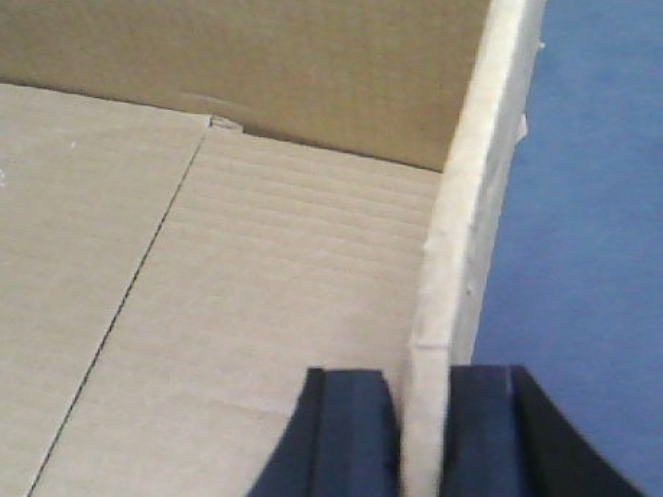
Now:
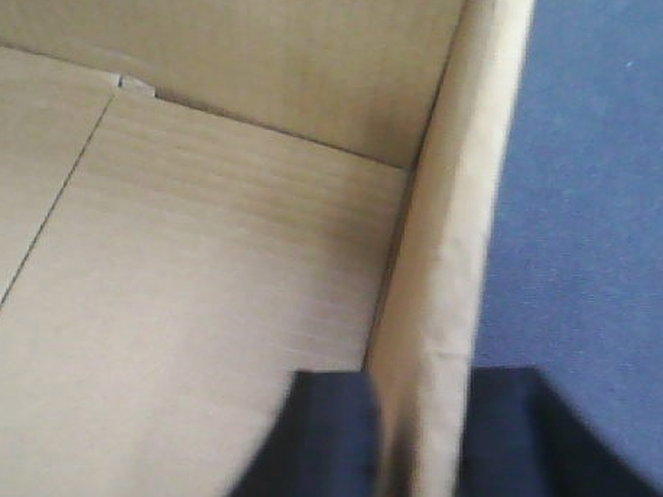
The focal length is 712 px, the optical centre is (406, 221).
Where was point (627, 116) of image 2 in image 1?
out of view
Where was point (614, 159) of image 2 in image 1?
[652, 195]
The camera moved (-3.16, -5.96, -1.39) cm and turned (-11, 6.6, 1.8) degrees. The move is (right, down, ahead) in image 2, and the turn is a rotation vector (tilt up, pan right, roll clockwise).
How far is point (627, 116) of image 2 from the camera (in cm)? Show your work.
In image 1: out of view, so can't triangulate
Estimated depth ~ 43.2 cm
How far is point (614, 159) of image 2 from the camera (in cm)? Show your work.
In image 1: (652, 195)
Lens distortion: small
With the camera's turn undone = (652, 195) rotated by (11, -6.6, -1.8) degrees = (565, 52)
Shift in y = 52 - 159 = -107 px
Pixels from centre = 52 - 221 = -169 px
Depth = (focal length * move down - pixels from centre * move ahead) / shift = (712 * (-5.96) - (-169) * (-1.39)) / (-107) = (-4243.52 - 234.91) / (-107) = -4478.43 / (-107) = 41.9 cm
